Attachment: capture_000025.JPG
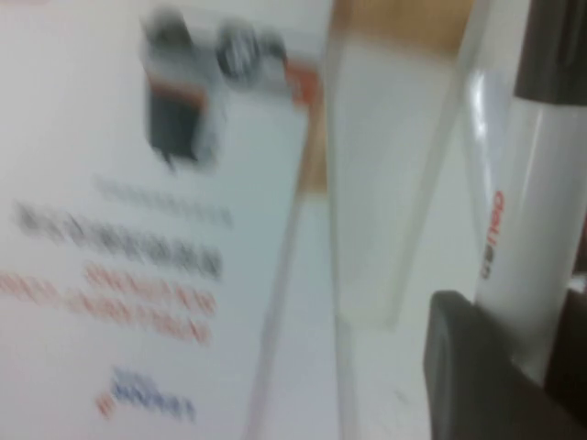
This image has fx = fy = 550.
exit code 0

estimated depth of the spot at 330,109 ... 0.241 meters.
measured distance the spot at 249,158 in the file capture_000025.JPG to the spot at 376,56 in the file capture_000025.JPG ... 0.070 meters.
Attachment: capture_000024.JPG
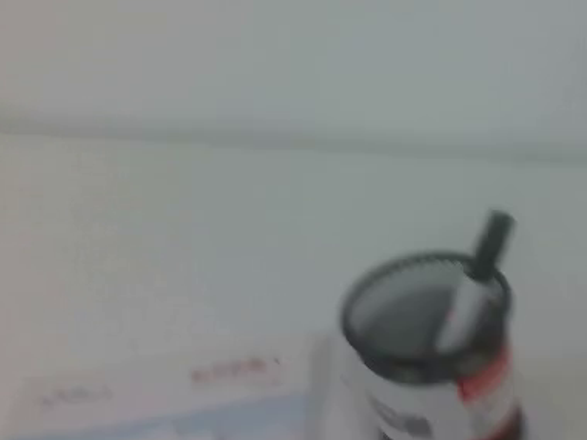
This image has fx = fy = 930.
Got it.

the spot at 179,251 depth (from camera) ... 0.829 meters.
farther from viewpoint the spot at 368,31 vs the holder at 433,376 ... The spot at 368,31.
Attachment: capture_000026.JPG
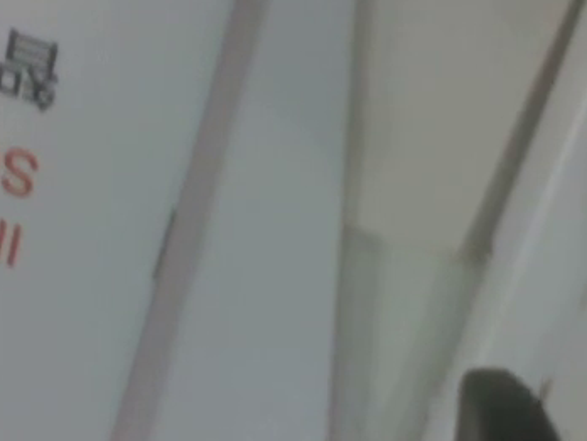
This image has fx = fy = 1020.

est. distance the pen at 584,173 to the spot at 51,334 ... 0.092 meters.
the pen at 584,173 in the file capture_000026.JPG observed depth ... 0.160 meters.
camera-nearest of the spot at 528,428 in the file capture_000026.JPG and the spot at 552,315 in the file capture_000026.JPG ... The spot at 528,428 in the file capture_000026.JPG.
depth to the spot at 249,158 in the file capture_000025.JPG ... 0.244 meters.
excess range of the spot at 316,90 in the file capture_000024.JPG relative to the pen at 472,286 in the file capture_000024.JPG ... 0.327 meters.
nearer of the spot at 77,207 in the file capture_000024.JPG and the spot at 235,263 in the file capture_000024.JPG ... The spot at 235,263 in the file capture_000024.JPG.
